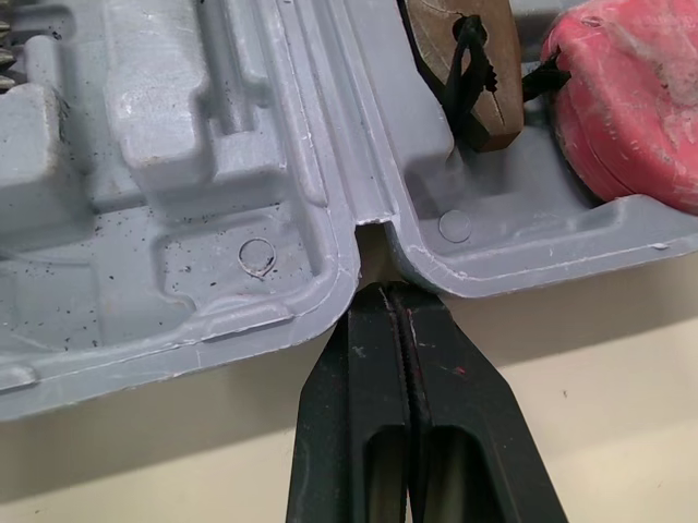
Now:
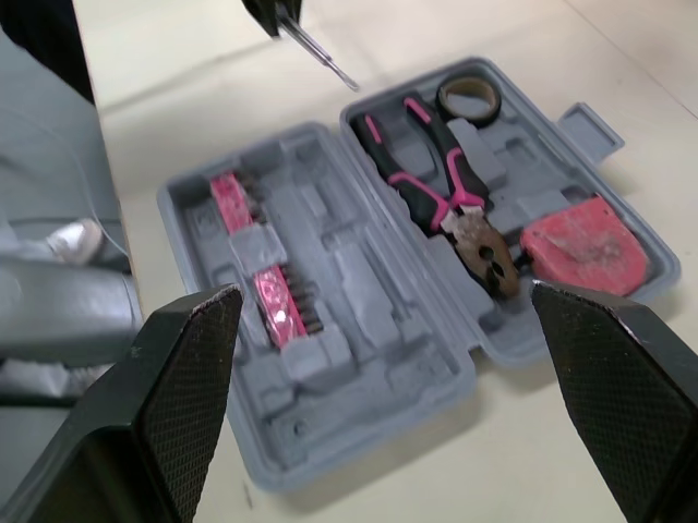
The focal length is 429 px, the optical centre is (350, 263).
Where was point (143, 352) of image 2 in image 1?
on the gripper
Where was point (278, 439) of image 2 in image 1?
out of view
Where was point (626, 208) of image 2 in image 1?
out of view
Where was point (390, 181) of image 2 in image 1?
out of view
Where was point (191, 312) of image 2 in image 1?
on the gripper
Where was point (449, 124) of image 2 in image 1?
out of view
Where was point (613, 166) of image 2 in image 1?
out of view
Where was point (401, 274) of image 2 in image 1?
[258, 20]
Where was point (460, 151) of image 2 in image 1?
out of view
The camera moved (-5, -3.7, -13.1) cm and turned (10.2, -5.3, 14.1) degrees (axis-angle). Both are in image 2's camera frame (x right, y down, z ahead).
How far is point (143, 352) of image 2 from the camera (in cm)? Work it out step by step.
Same point in image 1: it moves with the camera, so can't triangulate
Depth by eye ≈ 6.5 cm
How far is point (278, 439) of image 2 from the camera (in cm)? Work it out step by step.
Same point in image 1: out of view, so can't triangulate
Depth by eye ≈ 21.0 cm
